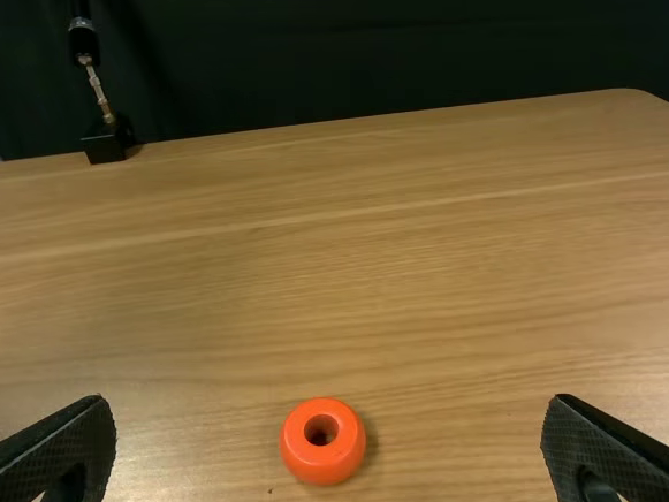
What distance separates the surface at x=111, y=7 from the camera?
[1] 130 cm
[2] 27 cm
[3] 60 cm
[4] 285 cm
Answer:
3
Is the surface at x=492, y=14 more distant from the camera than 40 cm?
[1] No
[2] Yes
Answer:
2
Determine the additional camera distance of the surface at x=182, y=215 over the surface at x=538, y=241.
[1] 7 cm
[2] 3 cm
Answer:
1
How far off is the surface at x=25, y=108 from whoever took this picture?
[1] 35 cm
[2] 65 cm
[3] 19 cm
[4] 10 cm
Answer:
2
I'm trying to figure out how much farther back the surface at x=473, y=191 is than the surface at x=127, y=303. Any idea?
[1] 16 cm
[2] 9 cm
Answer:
2
